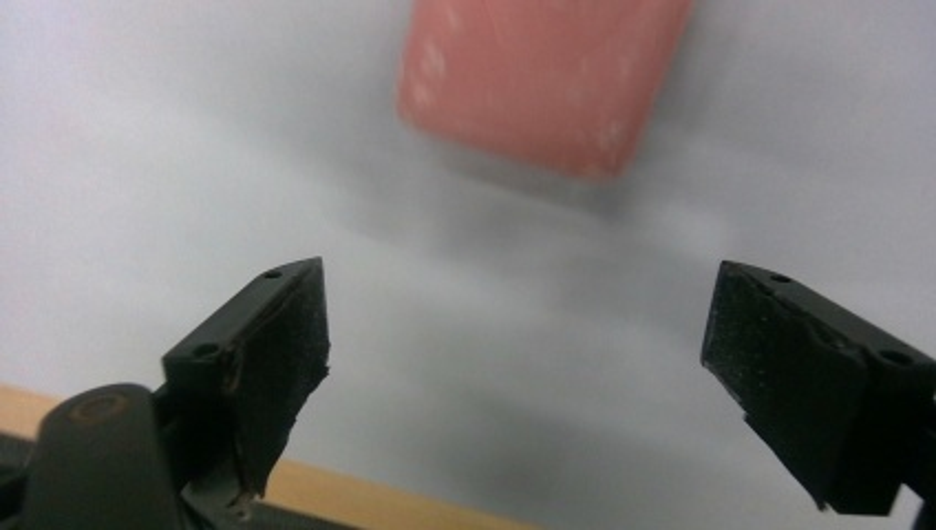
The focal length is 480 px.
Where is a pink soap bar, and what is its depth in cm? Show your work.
Location: (530, 76)
Edge pixels: (398, 89), (656, 89)
Span in the image = 656 - 398 = 258 px
Real span: about 5.2 cm
Depth = focal length * real span / span in the image = 480 * 5.2 / 258 = 9.7 cm
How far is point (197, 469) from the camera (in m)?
0.067
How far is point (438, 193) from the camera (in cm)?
13.2
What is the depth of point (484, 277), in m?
0.140
